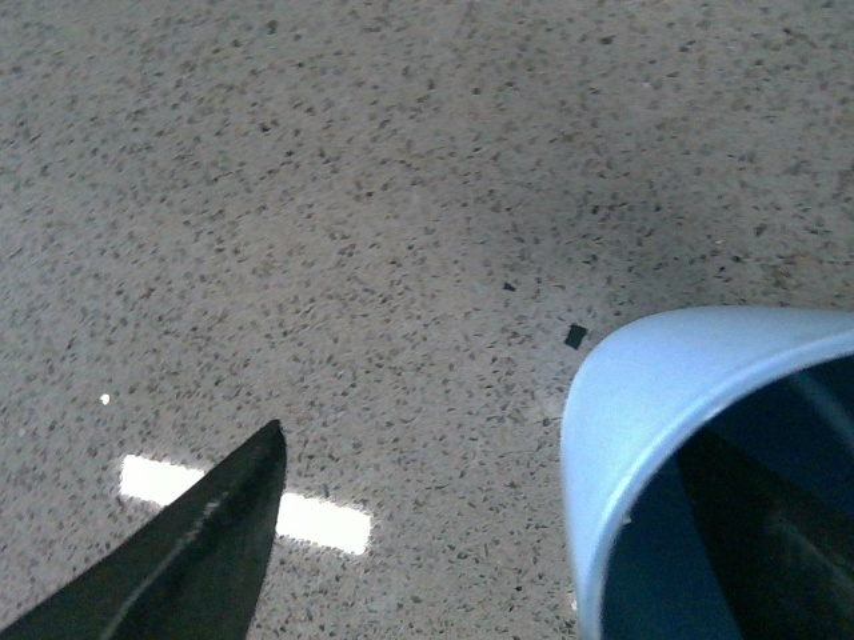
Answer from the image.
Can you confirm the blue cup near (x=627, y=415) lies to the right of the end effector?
yes
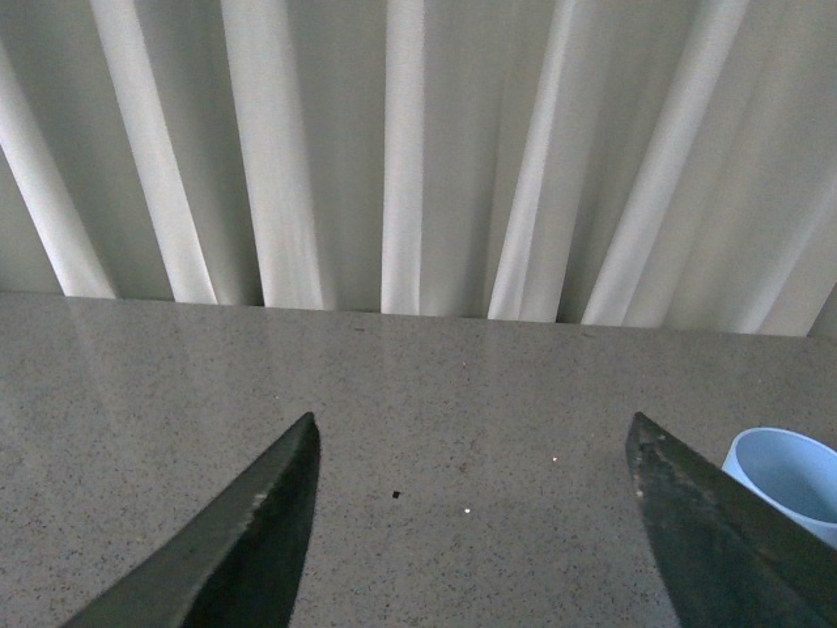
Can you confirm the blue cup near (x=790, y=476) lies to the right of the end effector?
yes
